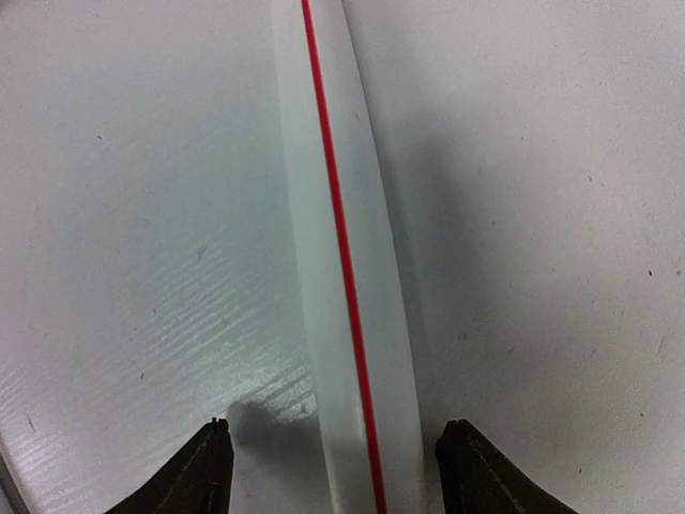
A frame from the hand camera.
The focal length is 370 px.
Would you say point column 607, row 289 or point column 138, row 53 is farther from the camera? point column 138, row 53
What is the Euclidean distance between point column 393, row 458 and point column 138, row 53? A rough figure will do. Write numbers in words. eighteen centimetres
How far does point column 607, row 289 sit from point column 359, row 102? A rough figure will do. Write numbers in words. eleven centimetres
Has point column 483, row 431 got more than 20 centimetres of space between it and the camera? no
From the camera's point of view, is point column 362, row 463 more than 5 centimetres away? yes
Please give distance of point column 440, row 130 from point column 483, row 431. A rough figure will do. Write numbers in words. ten centimetres
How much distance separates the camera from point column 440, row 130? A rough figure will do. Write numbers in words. eleven centimetres
